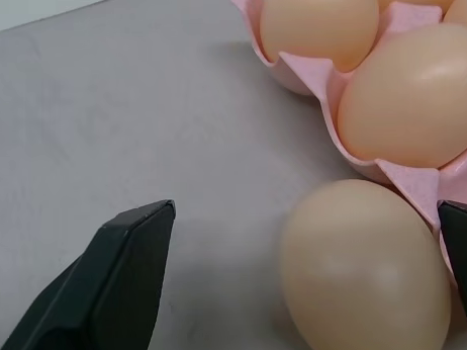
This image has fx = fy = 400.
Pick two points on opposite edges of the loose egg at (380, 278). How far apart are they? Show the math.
Real size ≈ 3.7 cm
Edges: (288, 310), (442, 258)
Size in the image = √((442 − 288)² + (310 − 258)²) = 163 px
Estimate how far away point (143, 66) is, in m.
0.155
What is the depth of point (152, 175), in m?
0.128
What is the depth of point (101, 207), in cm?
12.1
